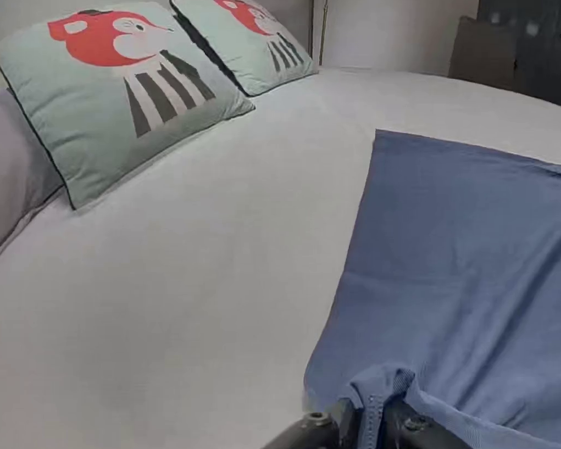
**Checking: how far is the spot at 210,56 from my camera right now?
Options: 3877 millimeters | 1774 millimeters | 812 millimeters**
812 millimeters

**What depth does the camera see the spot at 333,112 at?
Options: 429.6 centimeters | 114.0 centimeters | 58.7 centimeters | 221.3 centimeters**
58.7 centimeters

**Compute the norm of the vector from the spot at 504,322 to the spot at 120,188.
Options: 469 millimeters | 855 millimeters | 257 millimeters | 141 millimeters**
469 millimeters

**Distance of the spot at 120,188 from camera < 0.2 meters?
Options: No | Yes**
No

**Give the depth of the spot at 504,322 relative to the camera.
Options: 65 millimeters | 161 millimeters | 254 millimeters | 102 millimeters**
161 millimeters

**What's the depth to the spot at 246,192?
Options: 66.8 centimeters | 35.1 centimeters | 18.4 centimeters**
35.1 centimeters

